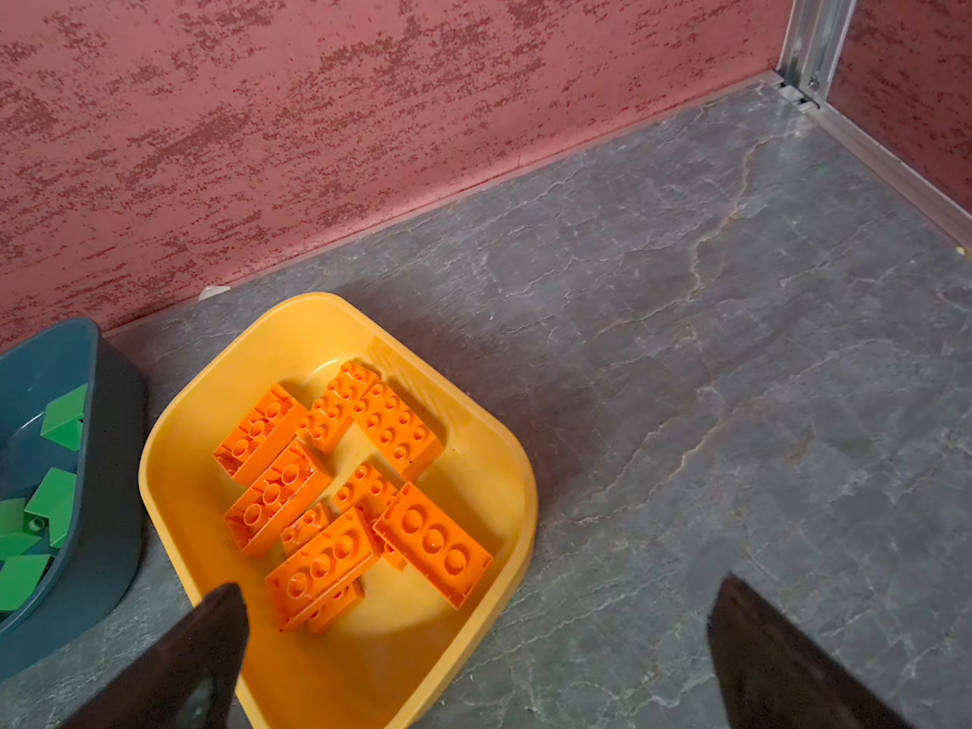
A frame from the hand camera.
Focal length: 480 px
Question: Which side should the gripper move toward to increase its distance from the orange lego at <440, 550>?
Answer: right

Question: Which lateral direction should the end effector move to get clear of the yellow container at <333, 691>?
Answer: right

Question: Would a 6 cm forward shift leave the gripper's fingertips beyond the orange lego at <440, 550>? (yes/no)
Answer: no

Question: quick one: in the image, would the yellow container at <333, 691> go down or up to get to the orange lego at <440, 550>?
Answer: up

